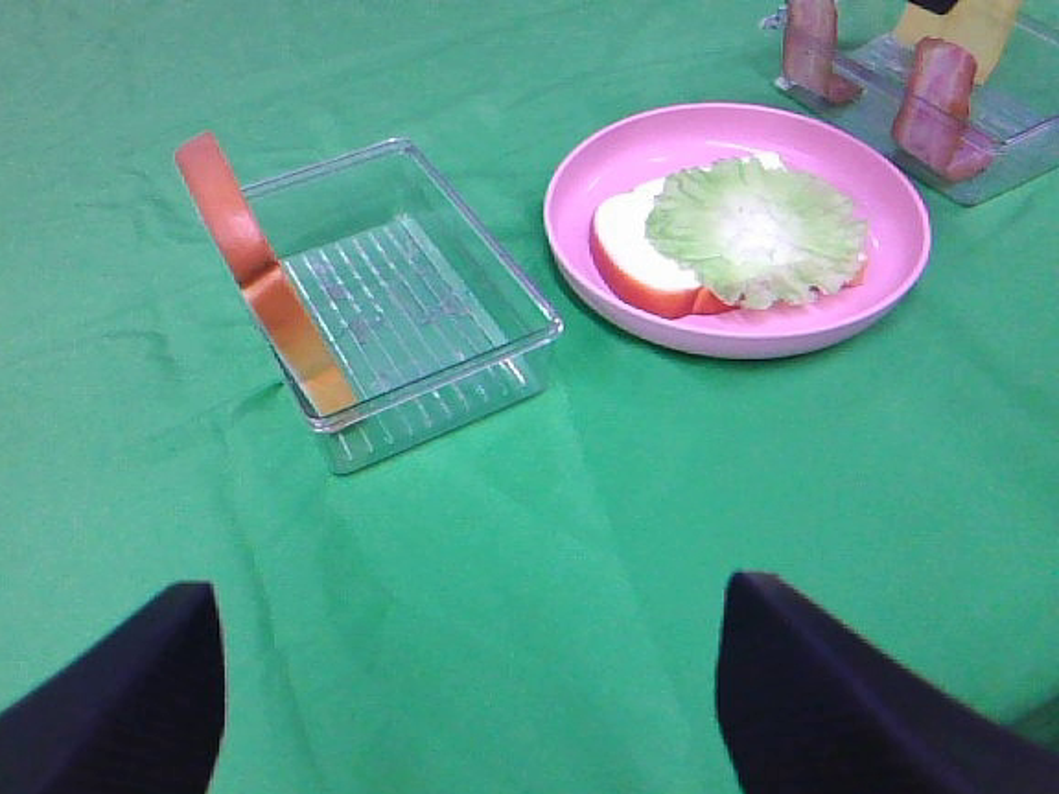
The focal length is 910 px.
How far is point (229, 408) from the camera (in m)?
0.48
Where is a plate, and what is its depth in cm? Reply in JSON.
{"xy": [647, 146], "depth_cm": 58.1}
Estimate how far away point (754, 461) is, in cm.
43.8
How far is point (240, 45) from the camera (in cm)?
73.9
